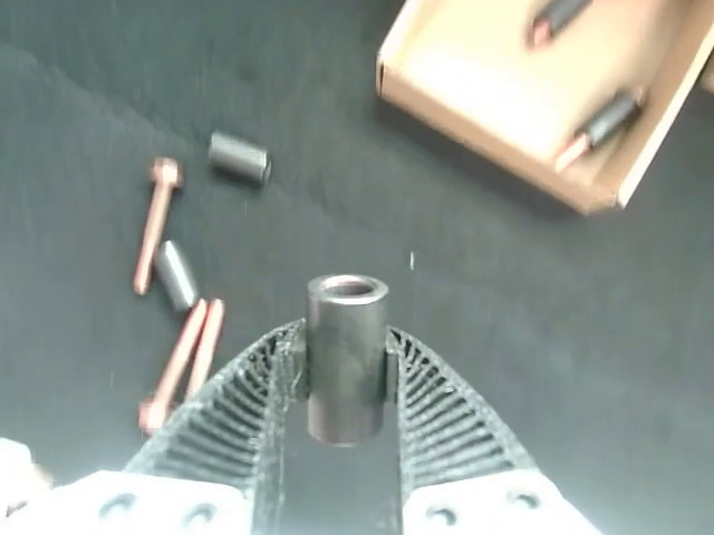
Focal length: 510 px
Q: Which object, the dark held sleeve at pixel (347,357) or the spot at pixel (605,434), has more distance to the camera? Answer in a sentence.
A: Seen from the camera, of the dark held sleeve at pixel (347,357) and the spot at pixel (605,434) the further one is the spot at pixel (605,434).
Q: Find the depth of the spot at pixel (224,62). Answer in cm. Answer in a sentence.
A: The spot at pixel (224,62) is at a depth of 31.2 centimeters.
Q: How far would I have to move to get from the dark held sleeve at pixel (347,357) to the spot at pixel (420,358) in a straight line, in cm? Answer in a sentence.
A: The Euclidean distance from the dark held sleeve at pixel (347,357) to the spot at pixel (420,358) measures 1.7 centimeters.
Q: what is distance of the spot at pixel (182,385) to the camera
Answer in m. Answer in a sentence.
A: Along the camera's viewing axis, the spot at pixel (182,385) is 0.303 meters out.
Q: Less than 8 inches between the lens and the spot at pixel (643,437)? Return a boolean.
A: False
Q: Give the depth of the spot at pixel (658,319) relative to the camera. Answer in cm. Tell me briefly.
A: The depth of the spot at pixel (658,319) is 31.0 centimeters.
